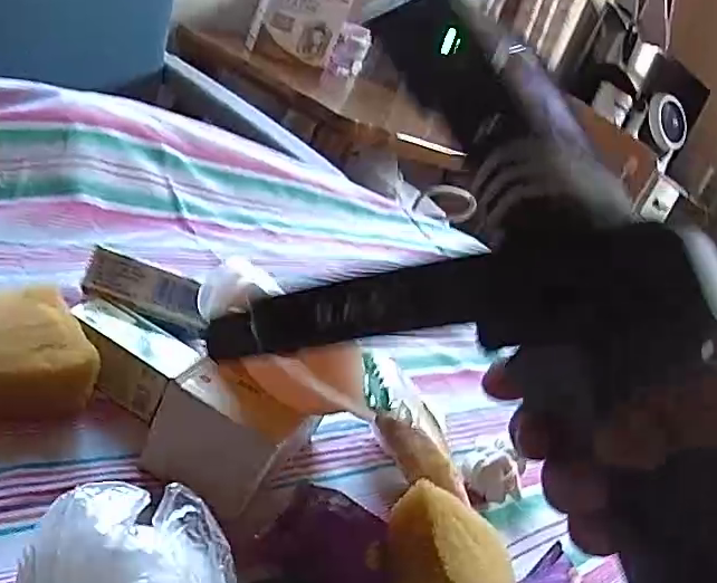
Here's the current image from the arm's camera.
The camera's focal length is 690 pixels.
> The surface at (287, 77) or the purple wrapper at pixel (327, 546): which one is farther away from the camera?
The surface at (287, 77)
> Compute the depth of the surface at (279, 185) in camera coordinates.
Approx. 64.0 centimeters
> Compare the depth of the surface at (92, 412) and the surface at (305, 302); which is closer to the camera?
The surface at (305, 302)
